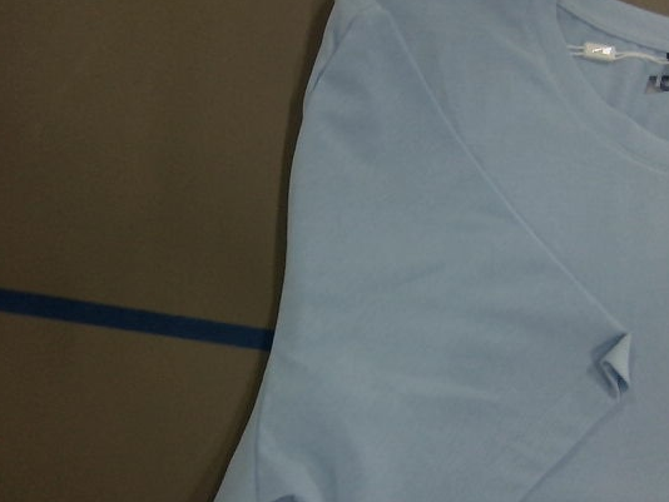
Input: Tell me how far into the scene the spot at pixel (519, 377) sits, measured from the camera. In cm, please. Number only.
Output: 27.9
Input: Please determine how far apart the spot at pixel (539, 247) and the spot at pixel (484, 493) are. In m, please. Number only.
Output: 0.122
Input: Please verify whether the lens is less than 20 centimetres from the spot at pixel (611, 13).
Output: no
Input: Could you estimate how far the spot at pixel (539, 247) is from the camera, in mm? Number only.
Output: 296
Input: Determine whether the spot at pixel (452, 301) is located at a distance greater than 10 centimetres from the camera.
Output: yes
